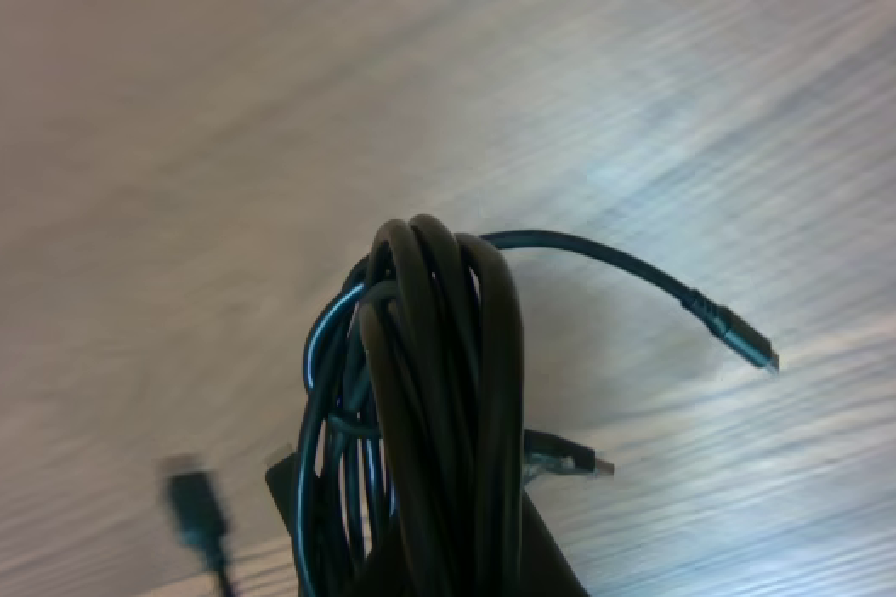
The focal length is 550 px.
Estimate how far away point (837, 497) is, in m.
0.235
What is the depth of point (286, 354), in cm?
28.3
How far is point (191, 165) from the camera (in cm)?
29.2
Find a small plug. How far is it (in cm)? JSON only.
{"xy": [725, 324], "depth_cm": 24.3}
